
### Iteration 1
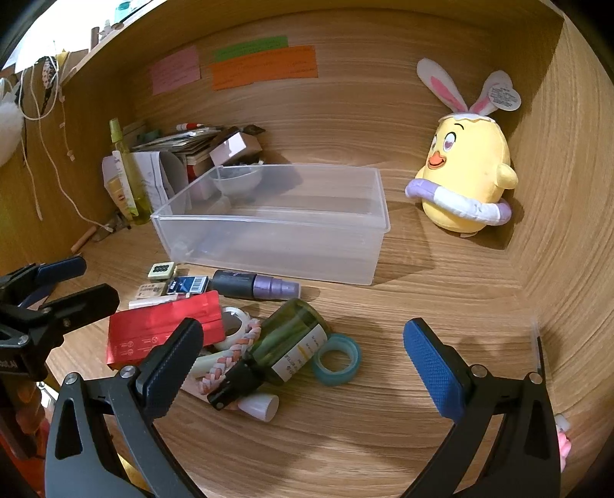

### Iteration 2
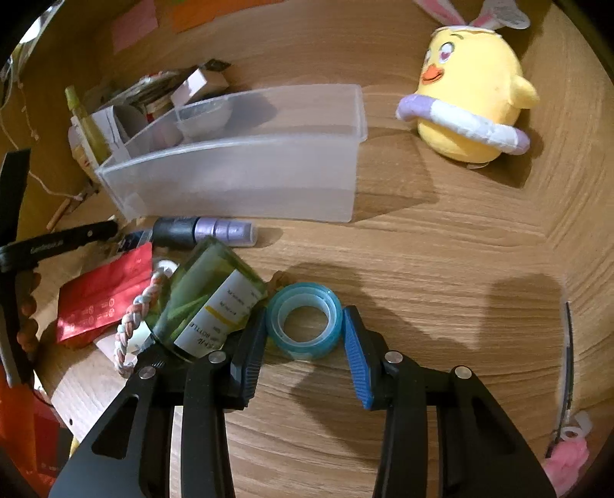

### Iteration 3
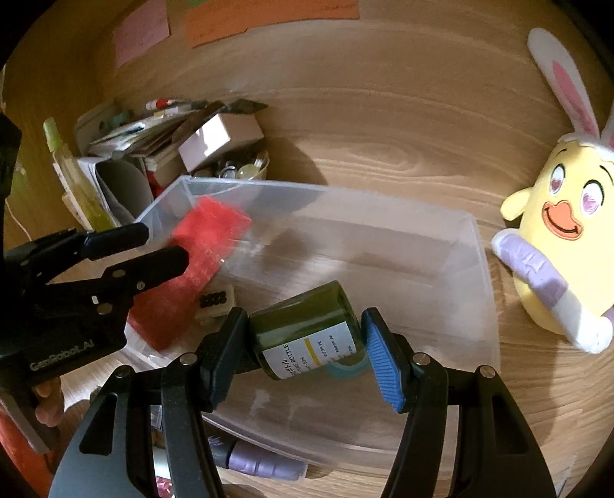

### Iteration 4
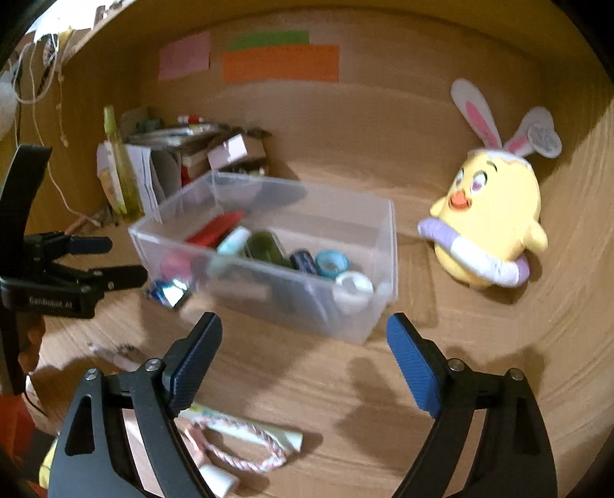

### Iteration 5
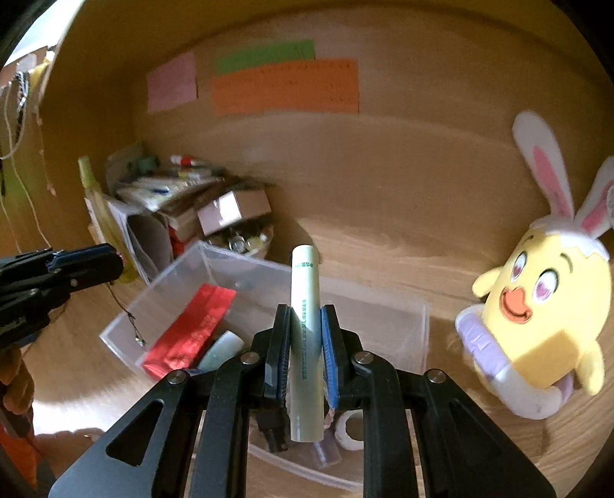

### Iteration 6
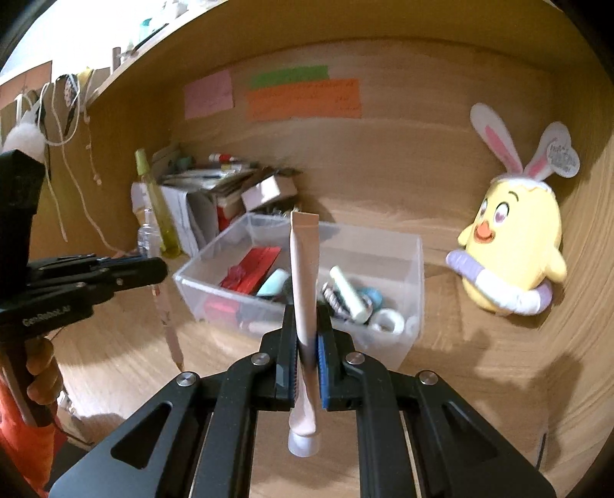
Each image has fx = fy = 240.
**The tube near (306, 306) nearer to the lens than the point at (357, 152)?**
Yes

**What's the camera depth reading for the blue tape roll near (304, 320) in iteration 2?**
The distance between the lens and the blue tape roll near (304, 320) in iteration 2 is 0.135 m.

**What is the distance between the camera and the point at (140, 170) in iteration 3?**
Measured from the camera, the point at (140, 170) in iteration 3 is 0.216 m away.

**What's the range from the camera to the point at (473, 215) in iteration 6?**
The distance between the lens and the point at (473, 215) in iteration 6 is 0.309 m.

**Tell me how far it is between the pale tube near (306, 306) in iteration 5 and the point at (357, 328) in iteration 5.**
Measured point to point, the pale tube near (306, 306) in iteration 5 and the point at (357, 328) in iteration 5 are 0.135 m apart.

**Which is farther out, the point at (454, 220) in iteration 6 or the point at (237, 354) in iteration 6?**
Of the point at (454, 220) in iteration 6 and the point at (237, 354) in iteration 6, the one farther from the camera is the point at (454, 220) in iteration 6.

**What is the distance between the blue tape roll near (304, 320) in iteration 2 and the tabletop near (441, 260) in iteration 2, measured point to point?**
The blue tape roll near (304, 320) in iteration 2 and the tabletop near (441, 260) in iteration 2 are 0.105 m apart.

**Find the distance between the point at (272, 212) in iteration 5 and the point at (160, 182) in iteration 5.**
The estimated distance from the point at (160, 182) in iteration 5 to the point at (272, 212) in iteration 5 is 0.169 m.

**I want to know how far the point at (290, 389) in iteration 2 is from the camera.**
The depth of the point at (290, 389) in iteration 2 is 0.111 m.

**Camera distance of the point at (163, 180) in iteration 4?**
The point at (163, 180) in iteration 4 is at a depth of 0.316 m.

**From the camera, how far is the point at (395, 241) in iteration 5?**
The distance between the camera and the point at (395, 241) in iteration 5 comes out to 0.279 m.

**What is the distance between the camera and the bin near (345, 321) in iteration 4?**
Measured from the camera, the bin near (345, 321) in iteration 4 is 0.187 m away.

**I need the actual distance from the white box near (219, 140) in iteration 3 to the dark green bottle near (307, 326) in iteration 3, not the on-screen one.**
Measured in 3D, the distance from the white box near (219, 140) in iteration 3 to the dark green bottle near (307, 326) in iteration 3 is 0.196 m.

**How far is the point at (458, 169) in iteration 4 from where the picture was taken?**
From the look of it, the point at (458, 169) in iteration 4 is 0.295 m from the camera.

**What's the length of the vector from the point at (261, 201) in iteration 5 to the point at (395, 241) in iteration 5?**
The distance from the point at (261, 201) in iteration 5 to the point at (395, 241) in iteration 5 is 0.184 m.

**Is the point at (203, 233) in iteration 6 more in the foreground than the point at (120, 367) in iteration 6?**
No

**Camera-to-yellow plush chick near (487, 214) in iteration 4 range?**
The scene depth at the yellow plush chick near (487, 214) in iteration 4 is 0.191 m.

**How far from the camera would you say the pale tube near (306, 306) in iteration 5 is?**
Along the camera's viewing axis, the pale tube near (306, 306) in iteration 5 is 0.121 m out.

